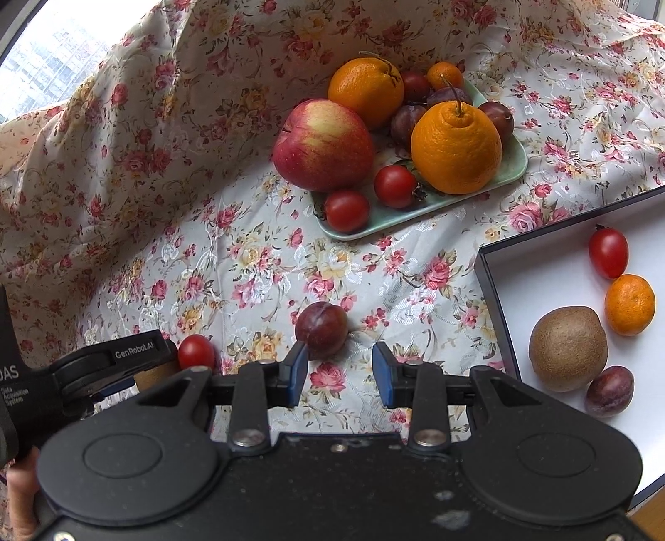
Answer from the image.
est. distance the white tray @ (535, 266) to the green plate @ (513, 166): 88mm
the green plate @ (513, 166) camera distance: 218mm
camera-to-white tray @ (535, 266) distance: 191mm
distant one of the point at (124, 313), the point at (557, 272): the point at (124, 313)
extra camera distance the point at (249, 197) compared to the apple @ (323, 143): 93mm
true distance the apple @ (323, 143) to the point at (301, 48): 112mm
